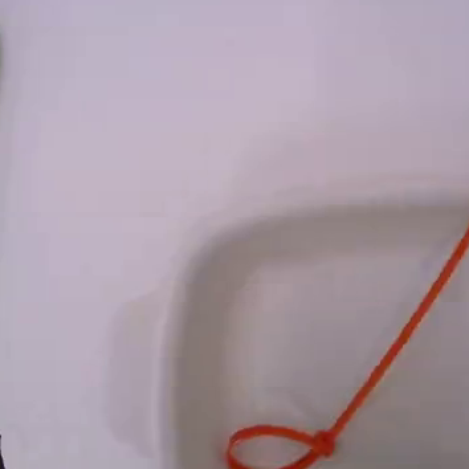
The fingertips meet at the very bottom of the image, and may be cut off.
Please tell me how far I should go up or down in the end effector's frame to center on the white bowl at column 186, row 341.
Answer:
down by 1.9 in
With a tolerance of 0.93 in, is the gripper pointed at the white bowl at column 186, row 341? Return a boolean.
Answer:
false
